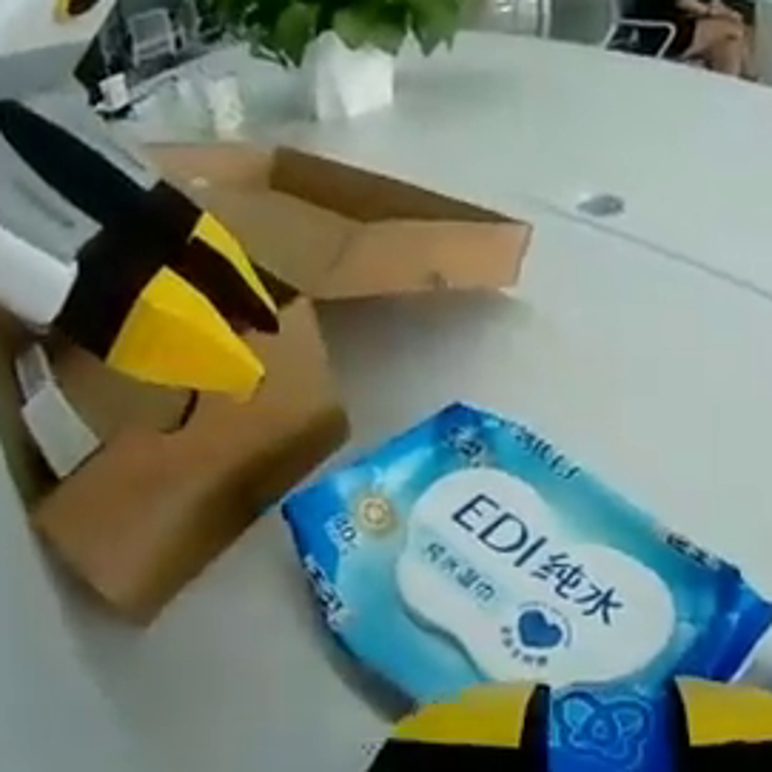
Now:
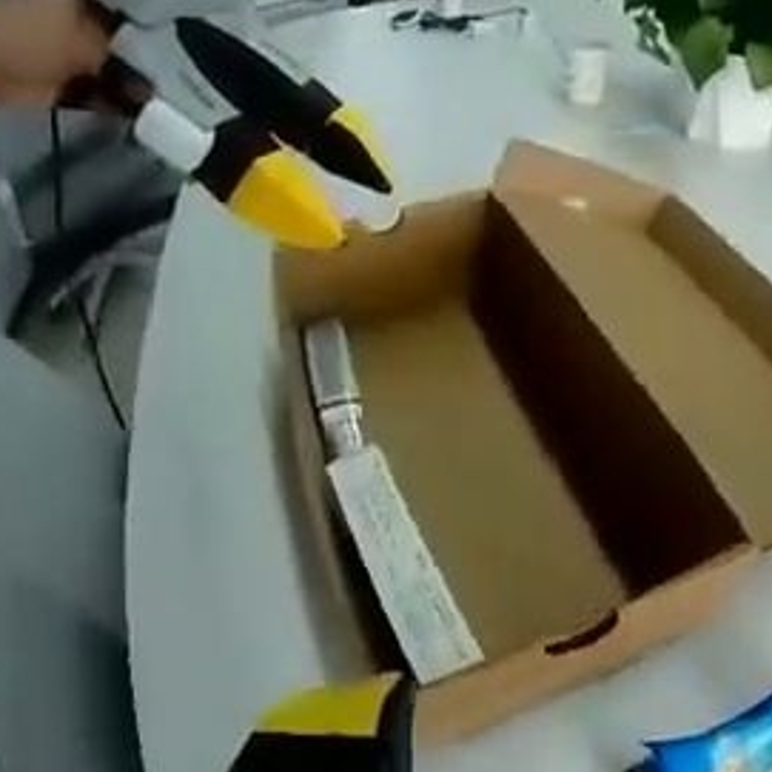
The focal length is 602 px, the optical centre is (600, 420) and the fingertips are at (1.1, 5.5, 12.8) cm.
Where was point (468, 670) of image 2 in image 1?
[92, 455]
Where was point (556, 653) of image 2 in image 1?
[167, 433]
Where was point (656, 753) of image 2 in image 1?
[286, 511]
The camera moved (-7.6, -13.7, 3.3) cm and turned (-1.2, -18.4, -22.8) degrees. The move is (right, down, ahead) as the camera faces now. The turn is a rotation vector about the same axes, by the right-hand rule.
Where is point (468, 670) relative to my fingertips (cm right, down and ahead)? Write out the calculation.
Match in image 1: (92, 455)
Lens distortion: too large to triangulate
Depth ≈ 18.2 cm
Right of the camera ≈ -4.3 cm
Down from the camera ≈ 8.2 cm
Offset = (right, down, depth) − fingertips = (-4.3, 8.2, 18.2) − (1.1, 5.5, 12.8) = (-5.4, 2.7, 5.4) cm
Between the fingers? no
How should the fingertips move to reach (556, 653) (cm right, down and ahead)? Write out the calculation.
Match in image 1: (167, 433)
Lens distortion: too large to triangulate
Depth ≈ 20.3 cm
Right of the camera ≈ -1.5 cm
Down from the camera ≈ 8.3 cm
Offset = (right, down, depth) − fingertips = (-1.5, 8.3, 20.3) − (1.1, 5.5, 12.8) = (-2.6, 2.8, 7.5) cm
Between the fingers? no
